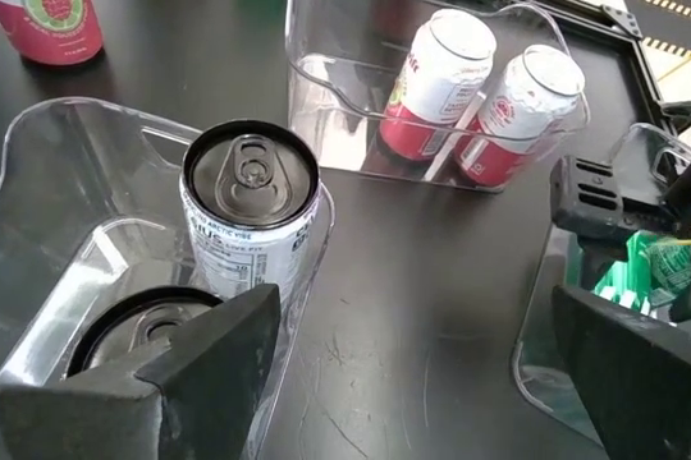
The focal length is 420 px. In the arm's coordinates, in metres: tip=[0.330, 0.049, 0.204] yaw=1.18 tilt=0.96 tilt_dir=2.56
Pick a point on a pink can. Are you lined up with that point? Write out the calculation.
Pink can: pixel (50, 26)
Going straight down, the gripper lands at: (313, 418)
Gap right in the picture ≈ -0.231 m
Gap up in the picture ≈ 0.253 m
Picture right, in the arm's axes = (cos(yaw), sin(yaw)) = (cos(1.18), sin(1.18)) = (0.381, 0.925)
Picture up, in the arm's axes = (-sin(yaw), cos(yaw)) = (-0.925, 0.381)
Move = gap right × picture right + gap up × picture up = -0.231 × (0.381, 0.925) + 0.253 × (-0.925, 0.381) = (-0.322, -0.117) m
Target = tip + move = (0.330, 0.049) + (-0.322, -0.117) = (0.008, -0.068) m
Distance to move = √((-0.322)² + (-0.117)²) = 0.343 m
Lined up (within 0.02 m)? 0.343 ≥ 0.02, so no
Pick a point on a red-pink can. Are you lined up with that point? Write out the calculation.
Red-pink can: pixel (532, 97)
Going straight down, the gripper lands at: (313, 418)
Gap right in the picture ≈ 0.134 m
Gap up in the picture ≈ 0.218 m
Picture right, in the arm's axes = (cos(yaw), sin(yaw)) = (cos(1.18), sin(1.18)) = (0.381, 0.925)
Picture up, in the arm's axes = (-sin(yaw), cos(yaw)) = (-0.925, 0.381)
Move = gap right × picture right + gap up × picture up = 0.134 × (0.381, 0.925) + 0.218 × (-0.925, 0.381) = (-0.151, 0.207) m
Target = tip + move = (0.330, 0.049) + (-0.151, 0.207) = (0.179, 0.256) m
Distance to move = √((-0.151)² + 0.207²) = 0.256 m
Lined up (within 0.02 m)? 0.256 ≥ 0.02, so no
